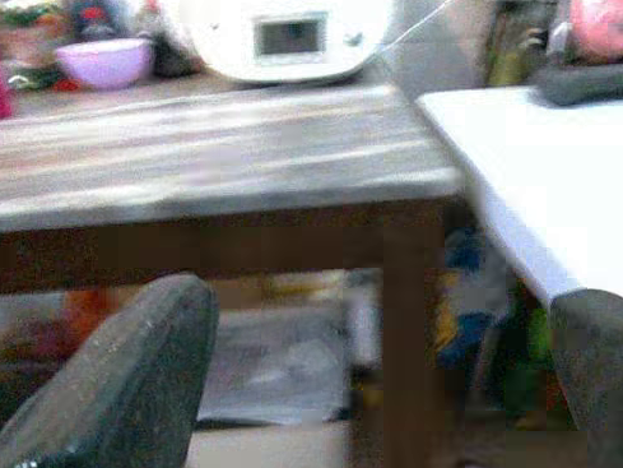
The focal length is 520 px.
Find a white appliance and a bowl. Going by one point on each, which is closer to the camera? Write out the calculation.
White appliance: at (259, 32), depth: about 74.6 cm
Bowl: at (111, 64), depth: about 83.4 cm
Compare the depths: 74.6 < 83.4
Closer to the camera: white appliance
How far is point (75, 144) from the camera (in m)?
0.57
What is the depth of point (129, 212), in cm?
41.9
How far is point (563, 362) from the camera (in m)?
0.10
